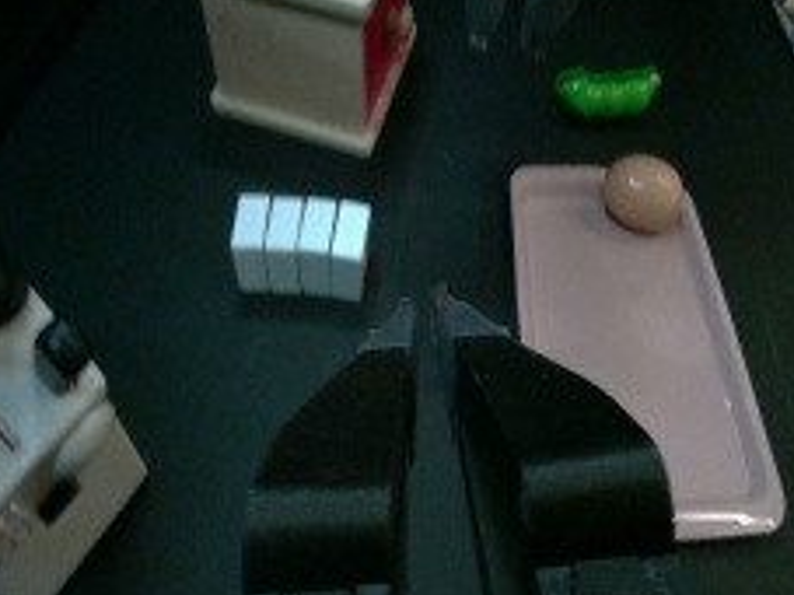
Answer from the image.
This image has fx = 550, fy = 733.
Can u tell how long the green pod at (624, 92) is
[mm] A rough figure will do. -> Approximately 81 mm.
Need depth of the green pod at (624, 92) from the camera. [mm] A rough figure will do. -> 447 mm.
